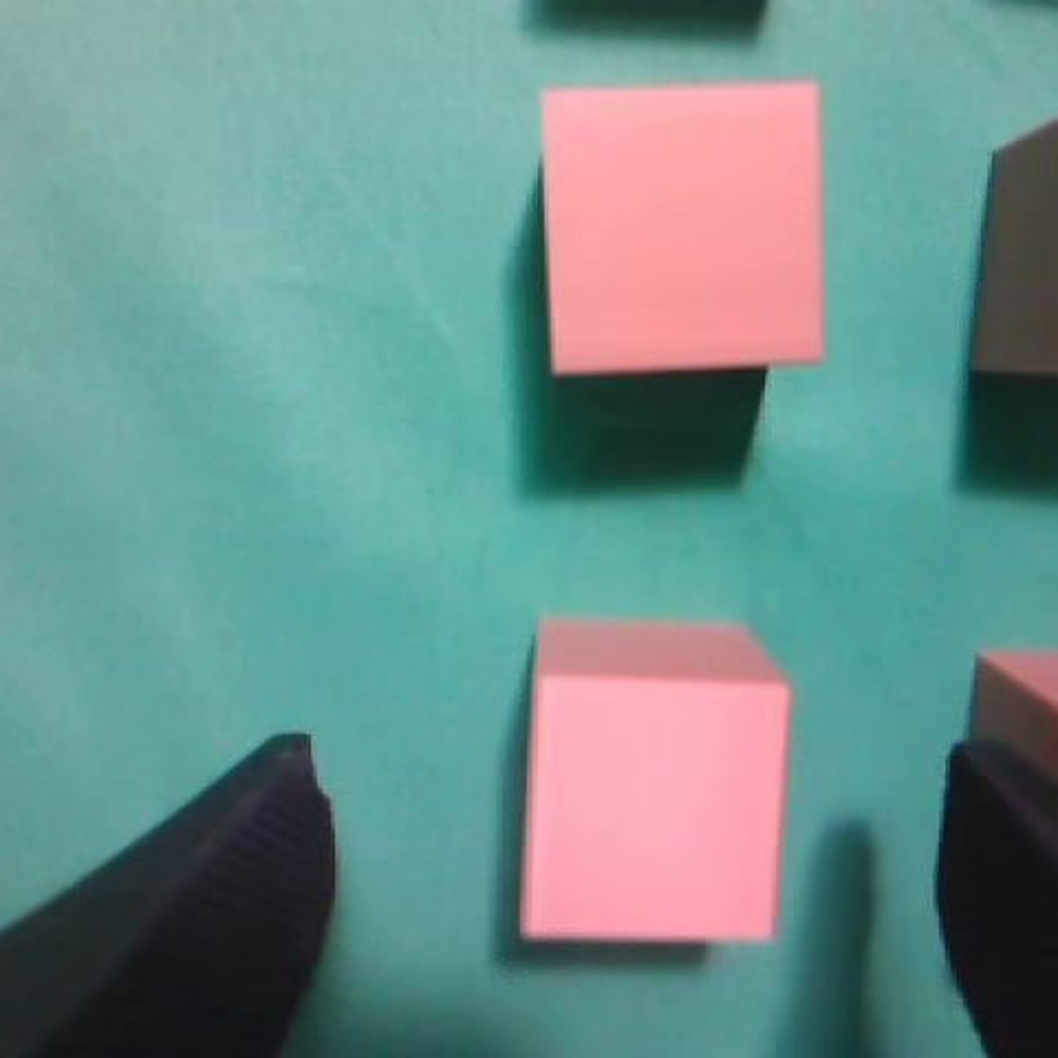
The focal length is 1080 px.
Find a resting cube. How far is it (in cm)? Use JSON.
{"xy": [657, 770], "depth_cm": 12.8}
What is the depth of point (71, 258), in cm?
14.3
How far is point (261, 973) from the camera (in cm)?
9.9
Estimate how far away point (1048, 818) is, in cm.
9.7
